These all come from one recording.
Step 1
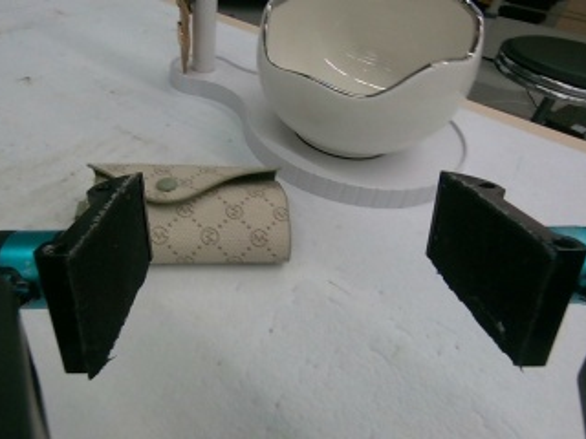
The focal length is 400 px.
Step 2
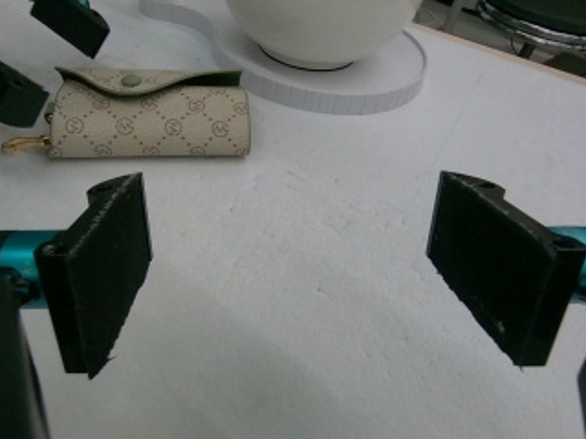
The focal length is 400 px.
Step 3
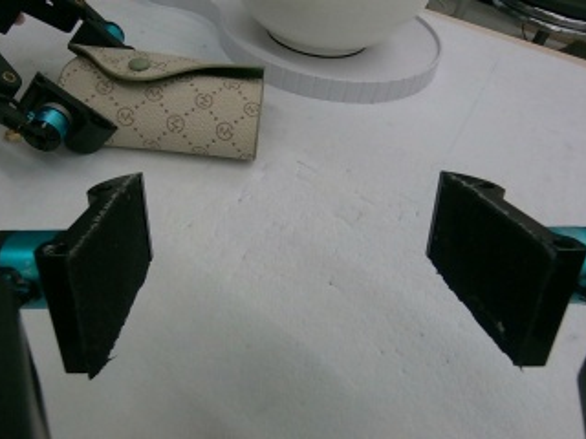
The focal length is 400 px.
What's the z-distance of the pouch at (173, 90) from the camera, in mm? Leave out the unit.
195

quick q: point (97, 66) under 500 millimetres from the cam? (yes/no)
Yes

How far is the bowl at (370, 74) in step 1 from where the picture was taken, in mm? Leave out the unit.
298

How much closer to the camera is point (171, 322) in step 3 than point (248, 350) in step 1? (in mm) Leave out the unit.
29

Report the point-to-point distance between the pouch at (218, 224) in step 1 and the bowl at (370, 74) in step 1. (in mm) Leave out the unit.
178

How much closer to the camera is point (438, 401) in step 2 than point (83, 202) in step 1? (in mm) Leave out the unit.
64

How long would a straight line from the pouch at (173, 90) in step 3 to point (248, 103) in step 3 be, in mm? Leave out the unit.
38

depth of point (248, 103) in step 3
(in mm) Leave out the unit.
201

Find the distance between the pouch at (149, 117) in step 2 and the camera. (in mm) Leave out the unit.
198

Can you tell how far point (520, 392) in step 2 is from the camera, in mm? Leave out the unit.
154

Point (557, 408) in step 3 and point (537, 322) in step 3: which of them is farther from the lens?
point (557, 408) in step 3

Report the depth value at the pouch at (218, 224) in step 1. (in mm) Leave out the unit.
193

